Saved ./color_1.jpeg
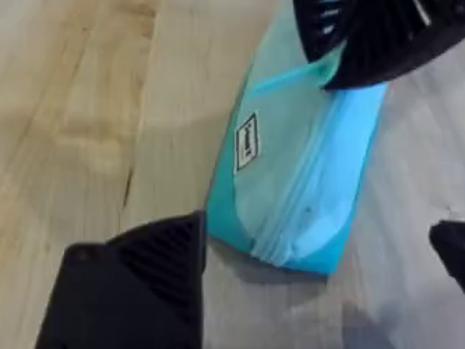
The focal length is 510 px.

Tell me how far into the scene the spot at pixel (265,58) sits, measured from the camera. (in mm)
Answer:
285 mm.
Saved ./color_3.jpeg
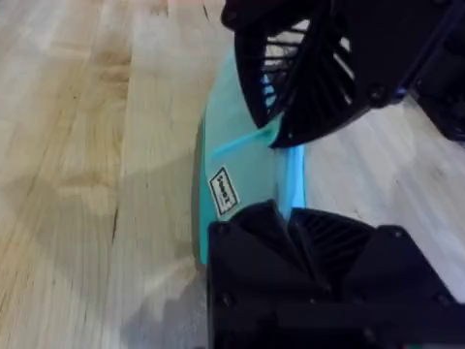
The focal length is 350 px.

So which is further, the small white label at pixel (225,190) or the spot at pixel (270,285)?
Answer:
The small white label at pixel (225,190).
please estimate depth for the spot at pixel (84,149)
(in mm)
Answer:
297 mm.
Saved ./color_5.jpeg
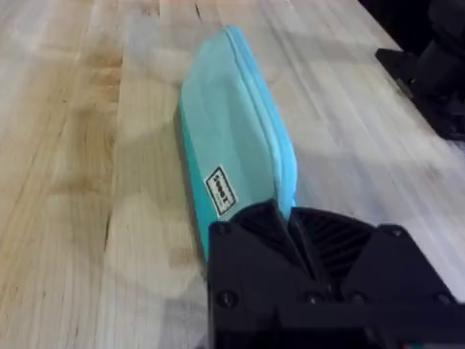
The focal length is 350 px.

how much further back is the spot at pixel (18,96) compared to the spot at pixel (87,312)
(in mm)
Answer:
110 mm.
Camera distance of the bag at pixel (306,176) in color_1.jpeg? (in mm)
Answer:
229 mm.
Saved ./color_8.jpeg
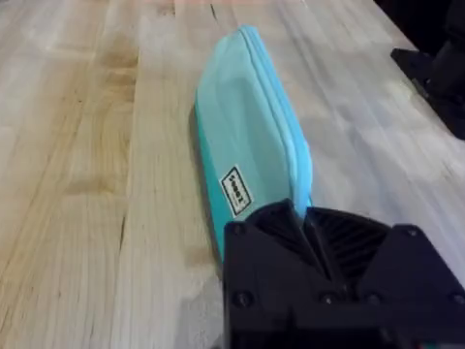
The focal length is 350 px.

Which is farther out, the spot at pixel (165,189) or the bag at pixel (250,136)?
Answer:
The spot at pixel (165,189).
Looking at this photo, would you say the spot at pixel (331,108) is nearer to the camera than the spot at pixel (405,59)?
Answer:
Yes.
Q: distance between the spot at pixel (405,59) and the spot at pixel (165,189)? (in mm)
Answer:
451 mm.
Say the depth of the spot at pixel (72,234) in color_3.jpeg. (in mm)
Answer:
241 mm.
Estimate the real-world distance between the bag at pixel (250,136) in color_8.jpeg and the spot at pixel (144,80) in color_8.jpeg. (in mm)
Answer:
202 mm.
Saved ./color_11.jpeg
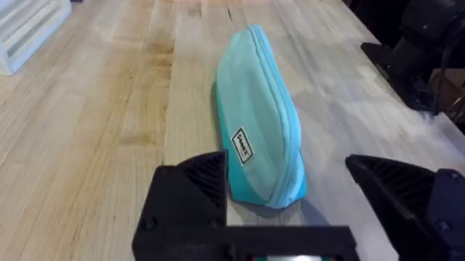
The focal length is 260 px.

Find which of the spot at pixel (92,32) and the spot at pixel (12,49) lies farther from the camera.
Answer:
The spot at pixel (92,32).
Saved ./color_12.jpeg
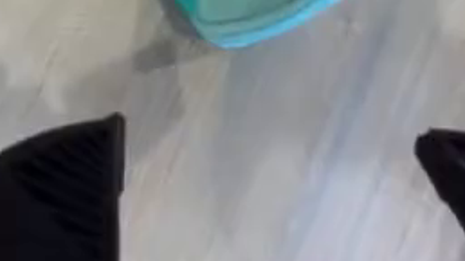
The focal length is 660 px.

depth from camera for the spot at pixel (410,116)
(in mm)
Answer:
463 mm.
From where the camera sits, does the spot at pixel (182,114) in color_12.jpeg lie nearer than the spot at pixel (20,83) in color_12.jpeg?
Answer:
No.
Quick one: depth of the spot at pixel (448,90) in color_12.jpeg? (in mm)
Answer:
492 mm.
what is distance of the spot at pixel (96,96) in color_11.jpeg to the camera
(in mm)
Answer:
314 mm.
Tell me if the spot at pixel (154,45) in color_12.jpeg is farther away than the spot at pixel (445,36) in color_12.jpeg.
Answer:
No.
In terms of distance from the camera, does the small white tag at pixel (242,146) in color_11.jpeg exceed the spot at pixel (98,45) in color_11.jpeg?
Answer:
No.
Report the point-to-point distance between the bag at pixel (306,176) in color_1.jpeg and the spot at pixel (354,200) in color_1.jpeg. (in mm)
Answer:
43 mm.
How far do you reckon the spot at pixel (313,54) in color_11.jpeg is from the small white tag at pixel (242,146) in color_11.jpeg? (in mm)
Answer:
329 mm.
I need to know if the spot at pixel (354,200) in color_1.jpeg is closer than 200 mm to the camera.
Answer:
No.
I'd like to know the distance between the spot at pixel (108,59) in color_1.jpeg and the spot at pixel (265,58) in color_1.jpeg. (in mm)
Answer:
134 mm.
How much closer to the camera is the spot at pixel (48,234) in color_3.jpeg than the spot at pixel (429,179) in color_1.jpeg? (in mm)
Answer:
123 mm.
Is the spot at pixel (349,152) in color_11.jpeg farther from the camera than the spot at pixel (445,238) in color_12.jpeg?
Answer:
No.
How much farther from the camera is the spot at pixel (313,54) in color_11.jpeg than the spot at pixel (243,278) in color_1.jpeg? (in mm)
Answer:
227 mm.
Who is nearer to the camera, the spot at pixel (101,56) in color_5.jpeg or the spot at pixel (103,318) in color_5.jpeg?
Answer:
The spot at pixel (103,318) in color_5.jpeg.
